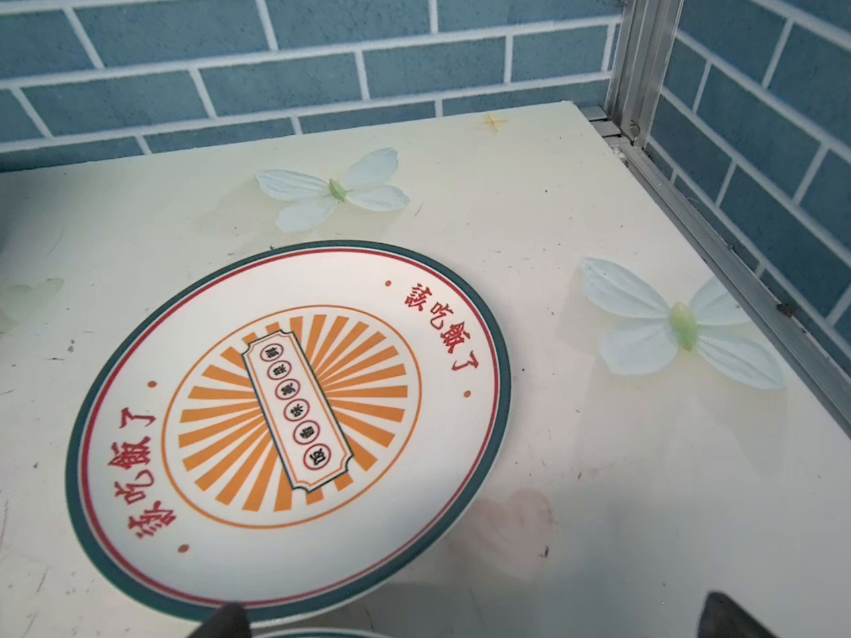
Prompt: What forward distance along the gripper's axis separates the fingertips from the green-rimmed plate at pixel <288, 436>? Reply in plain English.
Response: Only counting the approach direction, the green-rimmed plate at pixel <288, 436> is forward of the fingertip plane by 4.1 in.

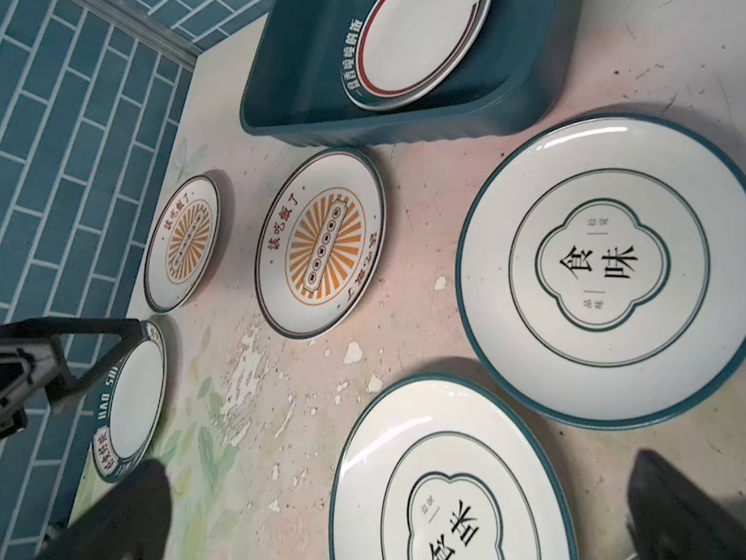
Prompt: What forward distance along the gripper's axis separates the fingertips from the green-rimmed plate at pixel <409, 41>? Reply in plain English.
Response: Only counting the approach direction, the green-rimmed plate at pixel <409, 41> is forward of the fingertip plane by 15.9 in.

